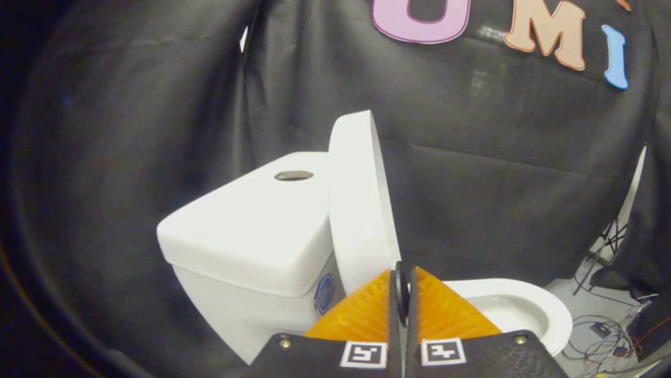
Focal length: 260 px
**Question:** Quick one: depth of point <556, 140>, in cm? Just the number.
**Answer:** 55.8

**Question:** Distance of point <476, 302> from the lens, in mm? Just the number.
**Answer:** 418

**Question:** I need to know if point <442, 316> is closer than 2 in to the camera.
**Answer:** no

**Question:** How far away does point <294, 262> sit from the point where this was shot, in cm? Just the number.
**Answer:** 14.2

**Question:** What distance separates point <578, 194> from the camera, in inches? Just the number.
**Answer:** 22.9

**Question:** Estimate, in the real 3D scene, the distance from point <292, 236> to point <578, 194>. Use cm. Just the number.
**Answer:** 92.5

